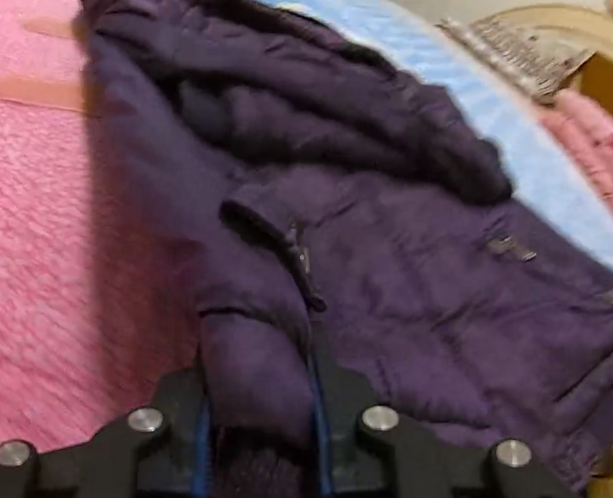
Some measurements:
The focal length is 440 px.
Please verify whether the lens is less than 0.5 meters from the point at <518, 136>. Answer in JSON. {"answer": false}
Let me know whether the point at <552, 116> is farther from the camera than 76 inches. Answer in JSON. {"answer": false}
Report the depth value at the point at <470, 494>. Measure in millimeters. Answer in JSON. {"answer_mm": 63}
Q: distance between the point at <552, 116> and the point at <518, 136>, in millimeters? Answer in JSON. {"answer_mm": 425}
